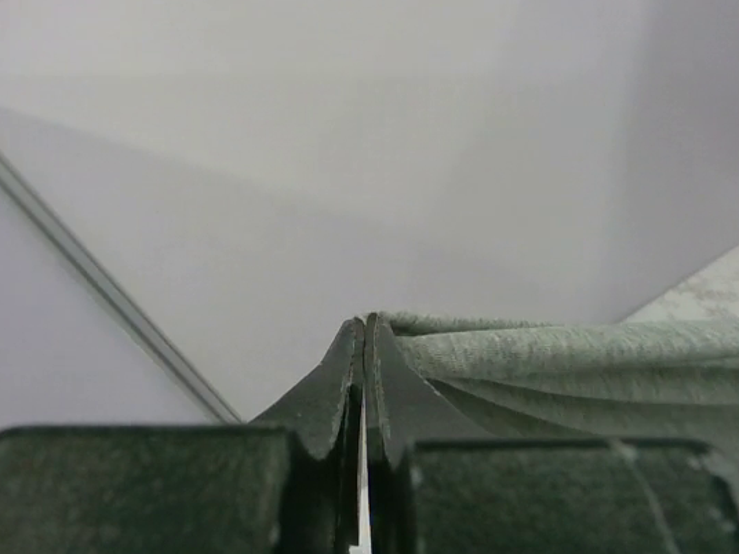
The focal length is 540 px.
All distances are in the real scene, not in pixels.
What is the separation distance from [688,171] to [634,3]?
29.4cm

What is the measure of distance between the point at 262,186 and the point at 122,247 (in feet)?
0.725

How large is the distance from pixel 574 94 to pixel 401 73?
10.77 inches

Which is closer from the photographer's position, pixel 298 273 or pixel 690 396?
pixel 690 396

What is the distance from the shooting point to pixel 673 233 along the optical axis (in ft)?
3.072

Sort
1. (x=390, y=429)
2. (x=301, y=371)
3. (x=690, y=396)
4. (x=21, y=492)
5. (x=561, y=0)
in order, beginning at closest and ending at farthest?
(x=21, y=492) → (x=390, y=429) → (x=690, y=396) → (x=561, y=0) → (x=301, y=371)

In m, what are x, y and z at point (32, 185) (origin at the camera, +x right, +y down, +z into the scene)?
(-0.460, -0.125, 0.728)

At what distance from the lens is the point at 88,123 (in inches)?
28.13

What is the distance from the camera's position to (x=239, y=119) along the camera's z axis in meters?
0.746

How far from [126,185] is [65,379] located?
31.2 cm

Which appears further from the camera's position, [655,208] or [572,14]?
[655,208]

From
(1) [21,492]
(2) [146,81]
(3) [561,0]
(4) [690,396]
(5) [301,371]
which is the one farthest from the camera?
(5) [301,371]

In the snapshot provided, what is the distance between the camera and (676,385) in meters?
0.174

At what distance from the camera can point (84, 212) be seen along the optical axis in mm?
752

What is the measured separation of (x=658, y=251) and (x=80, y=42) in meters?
0.953

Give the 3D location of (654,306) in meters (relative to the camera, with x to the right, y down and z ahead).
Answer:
(0.511, 0.053, 0.965)

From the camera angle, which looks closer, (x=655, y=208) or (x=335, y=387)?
(x=335, y=387)

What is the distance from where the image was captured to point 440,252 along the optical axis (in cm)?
87.0

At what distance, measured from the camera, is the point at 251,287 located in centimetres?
83.4

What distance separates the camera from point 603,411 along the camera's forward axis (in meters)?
0.177

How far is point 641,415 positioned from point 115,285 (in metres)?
0.763

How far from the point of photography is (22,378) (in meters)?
0.798

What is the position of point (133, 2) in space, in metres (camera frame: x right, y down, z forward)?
(-0.301, -0.350, 0.673)
